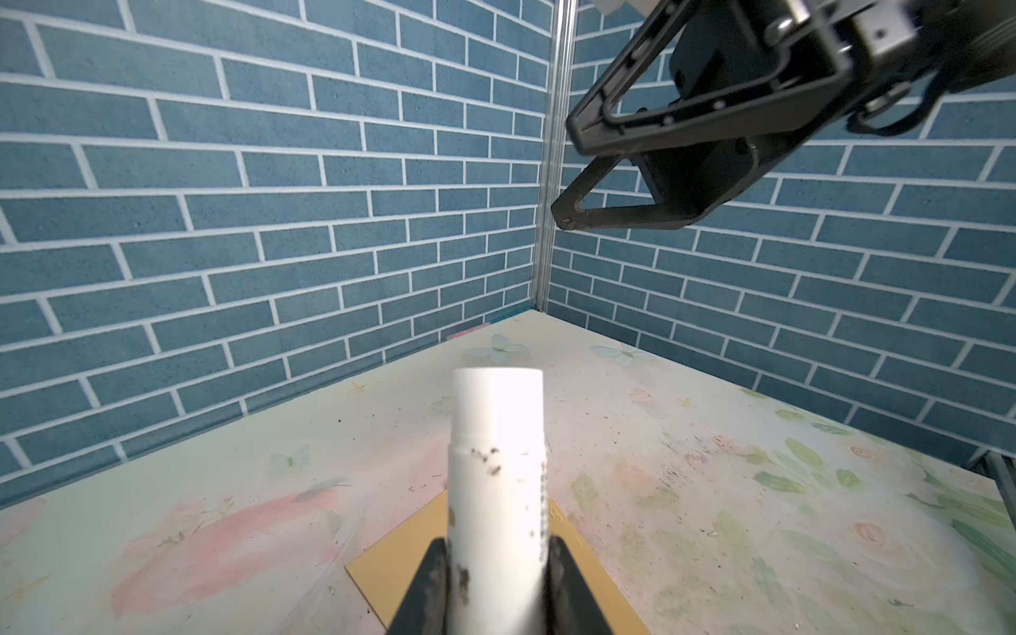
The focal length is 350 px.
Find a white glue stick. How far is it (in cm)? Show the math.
Location: (499, 536)
Edge pixels: (447, 501), (546, 502)
Span in pixels = sqrt((546 - 447)^2 + (502 - 501)^2) = 99 px
Real span ≈ 2.3 cm
Distance from the camera = focal length * real span / span in pixels = 350 * 2.3 / 99 = 8.1 cm
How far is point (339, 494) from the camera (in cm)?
36.9
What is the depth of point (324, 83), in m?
0.441
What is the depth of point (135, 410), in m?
0.415
